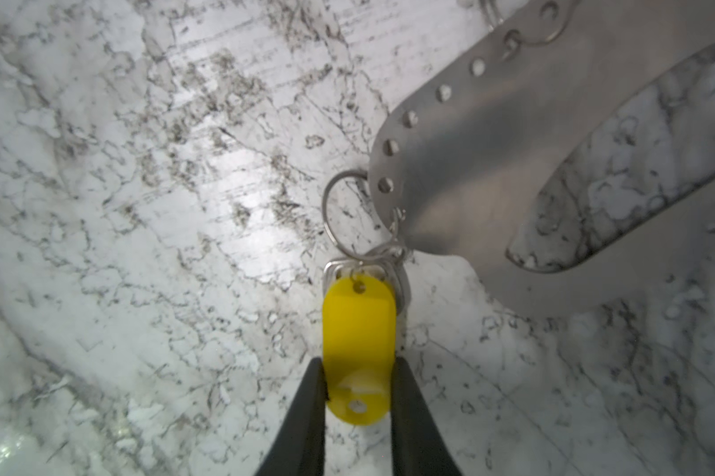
1. How big is the yellow tag along its longest side?
Approx. 4.3 cm.
2. Determine the physical width of the yellow tag.
Approx. 2.1 cm.
